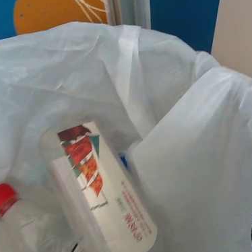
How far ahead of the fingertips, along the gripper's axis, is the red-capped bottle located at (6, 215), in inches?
4.4 in

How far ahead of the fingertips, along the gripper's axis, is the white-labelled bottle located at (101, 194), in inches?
3.6 in

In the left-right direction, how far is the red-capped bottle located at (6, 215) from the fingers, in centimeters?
Left 10.8 cm

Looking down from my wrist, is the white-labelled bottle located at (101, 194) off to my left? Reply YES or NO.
YES

